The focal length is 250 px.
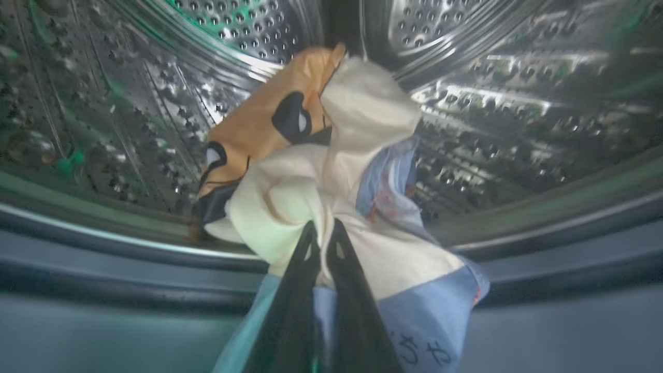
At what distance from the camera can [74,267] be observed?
0.093 meters
